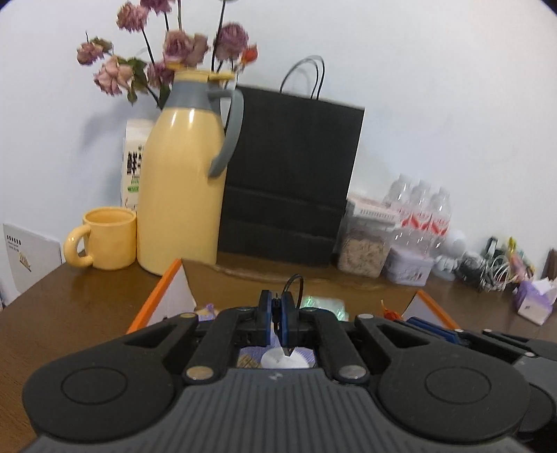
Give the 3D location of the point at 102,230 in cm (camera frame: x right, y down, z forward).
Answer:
(-26.0, -0.3, 32.5)

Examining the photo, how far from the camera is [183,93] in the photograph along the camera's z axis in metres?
0.321

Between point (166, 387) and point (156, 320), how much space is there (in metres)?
0.174

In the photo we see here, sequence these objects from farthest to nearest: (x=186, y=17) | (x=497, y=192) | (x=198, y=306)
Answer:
(x=497, y=192) → (x=186, y=17) → (x=198, y=306)

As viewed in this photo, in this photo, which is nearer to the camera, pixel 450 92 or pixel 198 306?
pixel 198 306

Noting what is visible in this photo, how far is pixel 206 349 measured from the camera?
0.070 m

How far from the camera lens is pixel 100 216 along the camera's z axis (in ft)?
1.244

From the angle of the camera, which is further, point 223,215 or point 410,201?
point 410,201

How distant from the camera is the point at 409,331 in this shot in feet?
0.262

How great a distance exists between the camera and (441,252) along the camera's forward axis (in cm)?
60.6

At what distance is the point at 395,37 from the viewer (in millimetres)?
467

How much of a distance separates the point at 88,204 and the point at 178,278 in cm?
56.5

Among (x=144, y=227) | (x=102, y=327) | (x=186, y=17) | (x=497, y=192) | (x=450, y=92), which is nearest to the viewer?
(x=102, y=327)

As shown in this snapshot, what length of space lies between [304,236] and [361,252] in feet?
0.393

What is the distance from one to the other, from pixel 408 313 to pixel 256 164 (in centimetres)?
36.9

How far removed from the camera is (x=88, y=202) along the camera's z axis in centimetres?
60.6

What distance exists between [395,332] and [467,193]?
0.730 metres

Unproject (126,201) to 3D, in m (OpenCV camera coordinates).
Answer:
(-0.278, -0.057, 0.422)

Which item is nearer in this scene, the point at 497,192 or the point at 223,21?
the point at 223,21

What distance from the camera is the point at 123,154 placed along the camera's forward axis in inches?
15.81

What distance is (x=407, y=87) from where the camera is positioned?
0.513 meters

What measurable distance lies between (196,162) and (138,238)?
0.159 m

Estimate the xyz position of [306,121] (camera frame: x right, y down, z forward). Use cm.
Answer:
(5.6, -20.8, 45.4)
